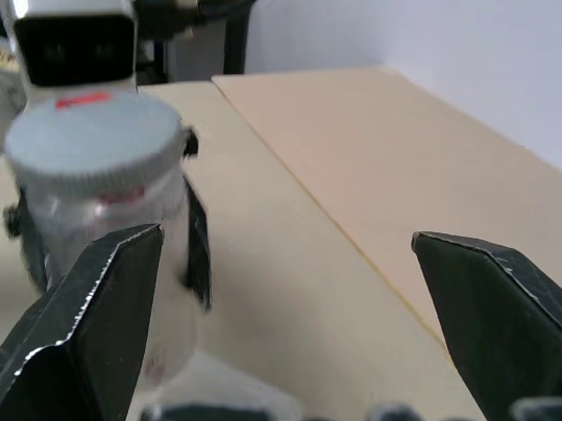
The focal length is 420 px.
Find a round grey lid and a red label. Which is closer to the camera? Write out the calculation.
Round grey lid: pixel (98, 143), depth ≈ 11.2 cm
Red label: pixel (100, 96), depth ≈ 14.0 cm
Comparison: 11.2 < 14.0
Closer: round grey lid
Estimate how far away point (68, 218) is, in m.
0.11
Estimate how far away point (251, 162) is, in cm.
49.9
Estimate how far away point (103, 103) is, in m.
0.14
